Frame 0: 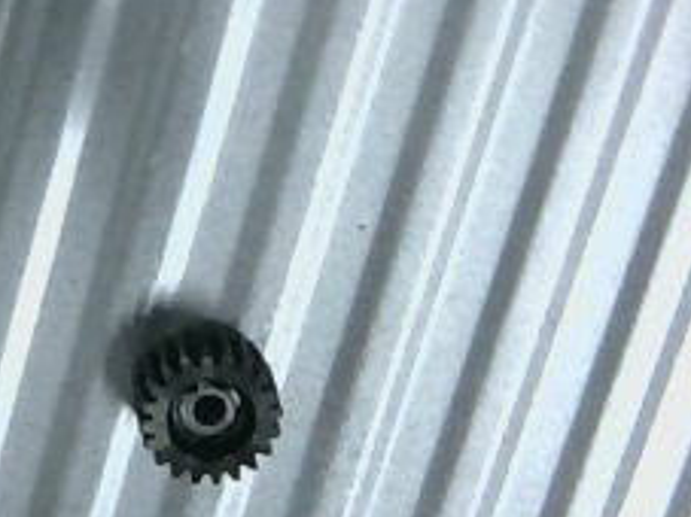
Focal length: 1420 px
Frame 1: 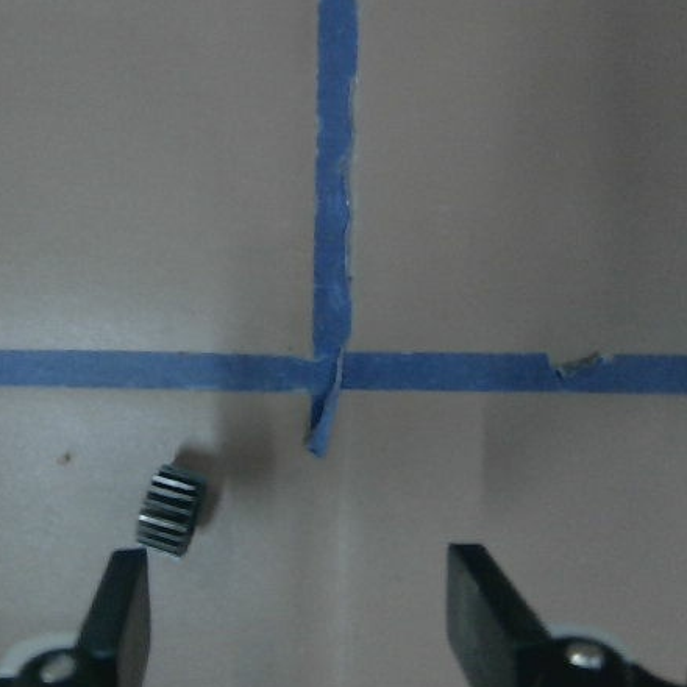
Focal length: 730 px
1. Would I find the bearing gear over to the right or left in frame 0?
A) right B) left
B
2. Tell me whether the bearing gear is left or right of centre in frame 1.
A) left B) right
A
